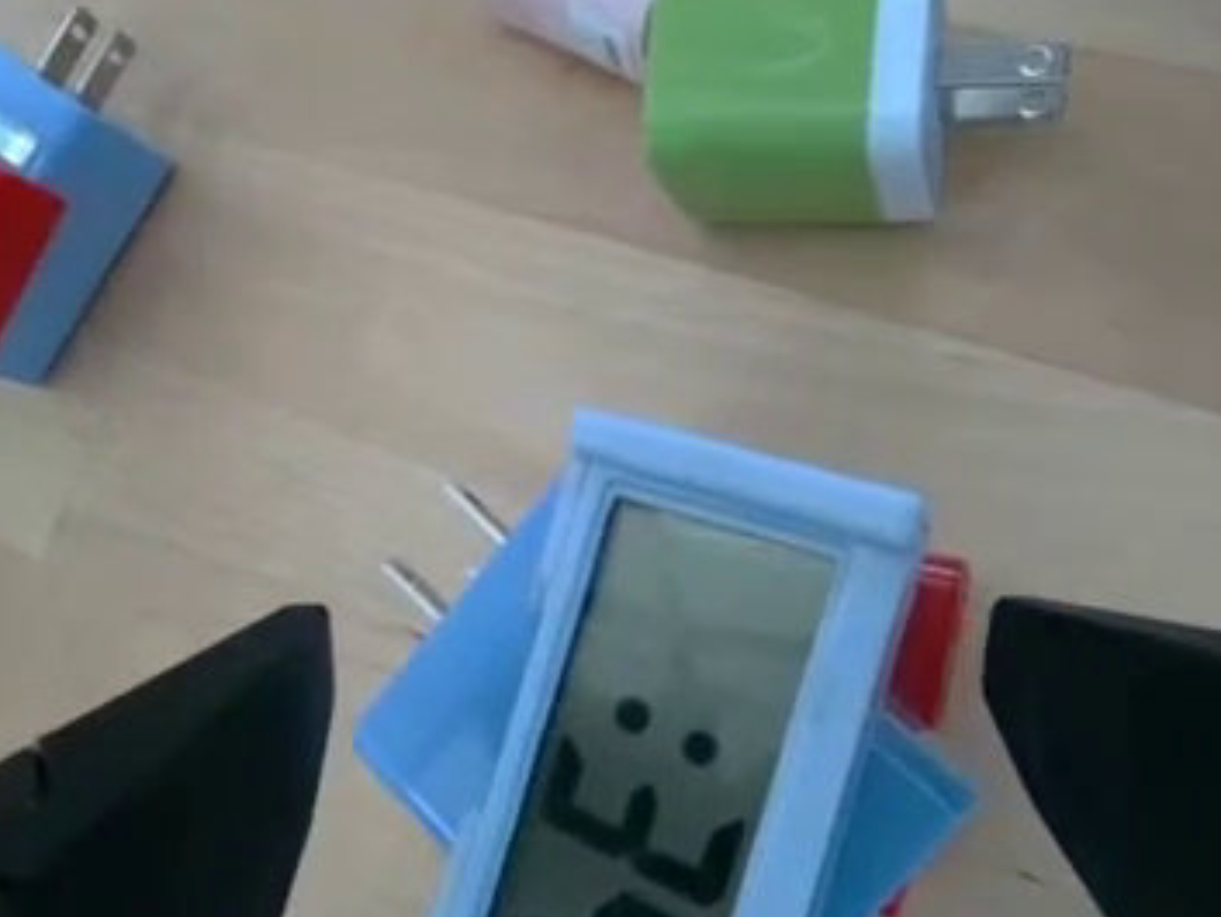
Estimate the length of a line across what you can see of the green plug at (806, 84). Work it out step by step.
Actual size ≈ 5.6 cm
Edge pixels: (644, 90), (1065, 76)
Size in pixels = sqrt((1065 - 644)^2 + (90 - 76)^2) = 421 px
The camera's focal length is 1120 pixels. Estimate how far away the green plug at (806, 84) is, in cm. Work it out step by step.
Distance = focal length * actual size / size in pixels = 1120 * 5.6 / 421 = 14.9 cm
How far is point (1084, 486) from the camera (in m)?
0.16
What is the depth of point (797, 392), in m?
0.17
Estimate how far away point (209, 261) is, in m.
0.22
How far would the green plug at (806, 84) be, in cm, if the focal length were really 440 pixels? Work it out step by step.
Distance = focal length * actual size / size in pixels = 440 * 5.6 / 421 = 5.9 cm
